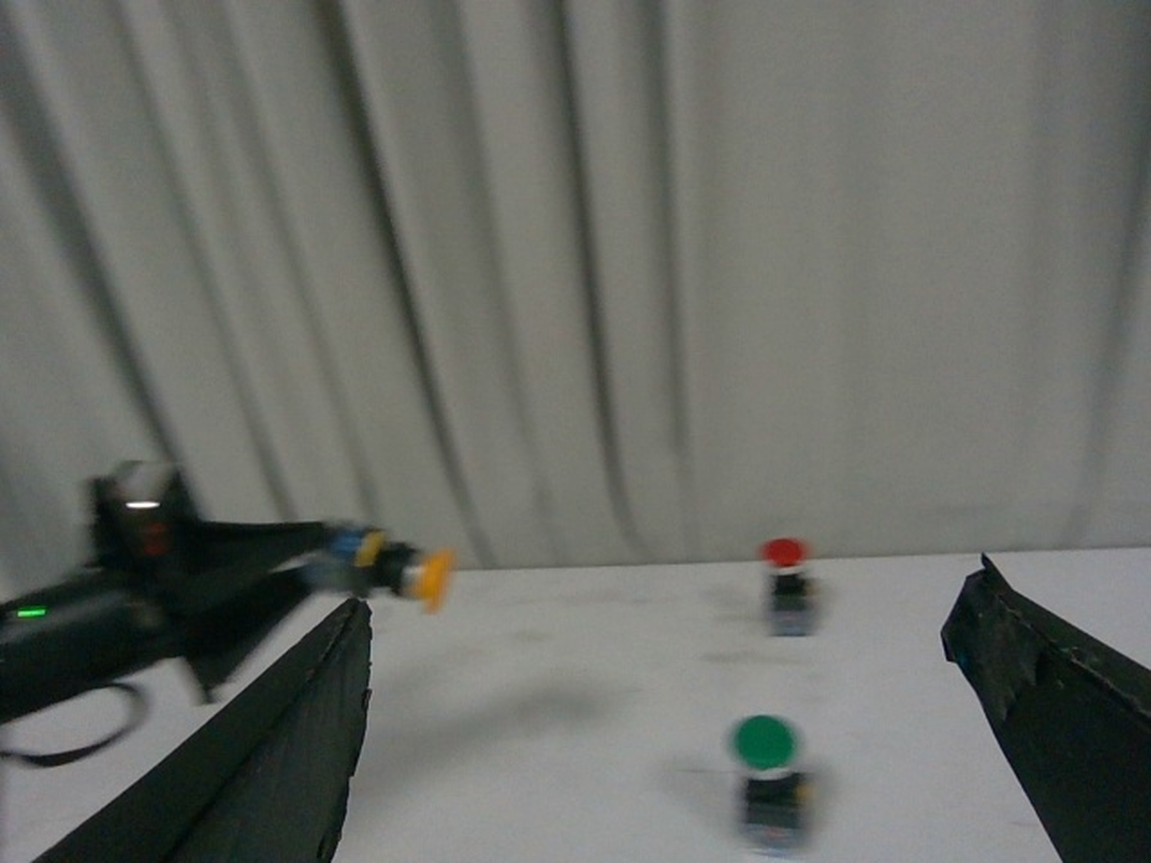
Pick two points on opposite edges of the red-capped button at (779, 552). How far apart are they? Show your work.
Real span ~ 3.7 cm
Edge pixels: (761, 552), (806, 552)
Apparent span = 806 - 761 = 45 px
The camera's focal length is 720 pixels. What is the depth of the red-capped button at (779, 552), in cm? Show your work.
Distance = focal length * real span / apparent span = 720 * 3.7 / 45 = 59.2 cm
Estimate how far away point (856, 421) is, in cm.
61.0
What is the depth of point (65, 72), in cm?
62.6
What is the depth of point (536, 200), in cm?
58.2
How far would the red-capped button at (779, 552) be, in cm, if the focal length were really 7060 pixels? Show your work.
Distance = focal length * real span / apparent span = 7060 * 3.7 / 45 = 580.5 cm
